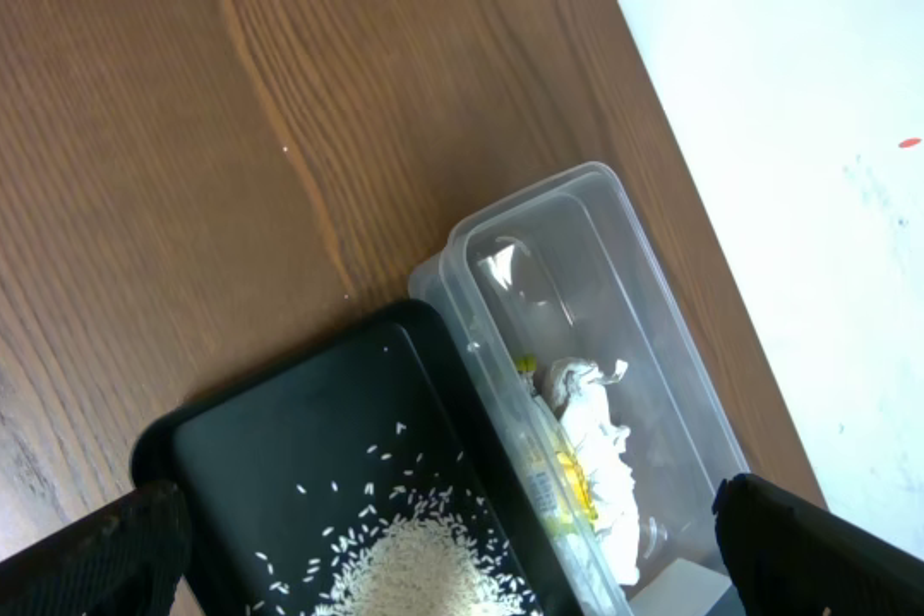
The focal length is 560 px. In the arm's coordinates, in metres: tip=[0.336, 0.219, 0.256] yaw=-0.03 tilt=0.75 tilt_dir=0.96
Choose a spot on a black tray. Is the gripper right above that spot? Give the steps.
Black tray: pixel (282, 434)
Going straight down, the gripper lands at: (242, 427)
Offset right in the picture ≈ 0.022 m
Offset up in the picture ≈ -0.005 m
Picture right, in the arm's axes = (cos(yaw), sin(yaw)) = (cos(-0.03), sin(-0.03)) = (1.000, -0.030)
Picture up, in the arm's axes = (-sin(yaw), cos(yaw)) = (0.030, 1.000)
Move = offset right × picture right + offset up × picture up = 0.022 × (1.000, -0.030) + (-0.005) × (0.030, 1.000) = (0.022, -0.006) m
New position = tip + move = (0.336, 0.219) + (0.022, -0.006) = (0.358, 0.213) m
Length of the move = √(0.022² + (-0.006)²) = 0.023 m
Lined up (within 0.02 m)? 0.023 ≥ 0.02, so no
